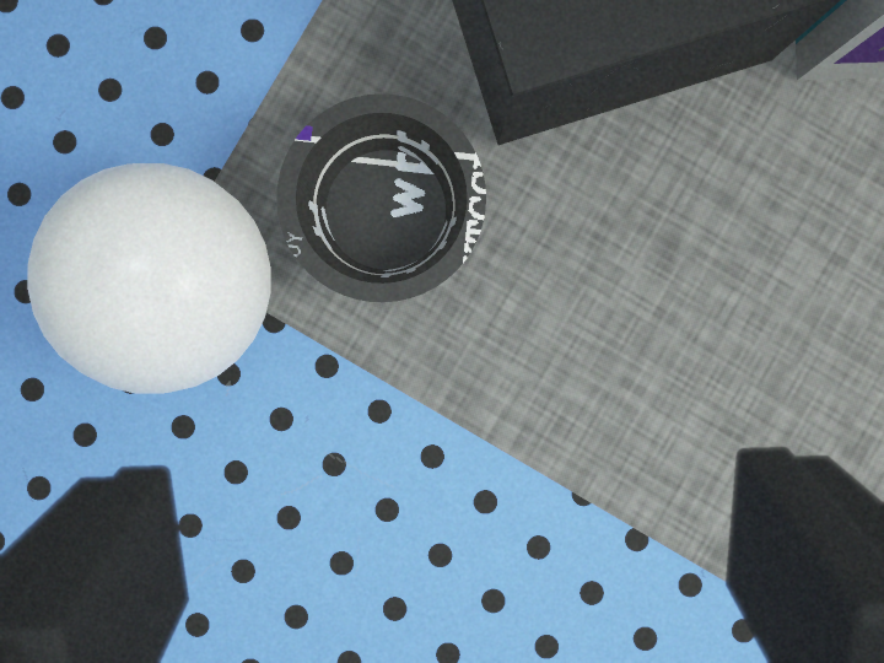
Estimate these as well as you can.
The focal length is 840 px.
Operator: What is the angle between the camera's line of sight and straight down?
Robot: 1°.
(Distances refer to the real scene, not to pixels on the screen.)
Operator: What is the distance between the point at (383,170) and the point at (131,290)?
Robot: 8 centimetres.
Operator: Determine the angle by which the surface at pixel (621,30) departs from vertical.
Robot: 90°.
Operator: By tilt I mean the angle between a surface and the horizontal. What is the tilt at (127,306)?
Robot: 21°.
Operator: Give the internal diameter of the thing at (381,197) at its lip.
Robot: 4 centimetres.
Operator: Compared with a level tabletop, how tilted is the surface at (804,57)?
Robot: 90°.
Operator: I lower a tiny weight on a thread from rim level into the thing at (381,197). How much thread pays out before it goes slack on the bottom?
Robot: 2 centimetres.
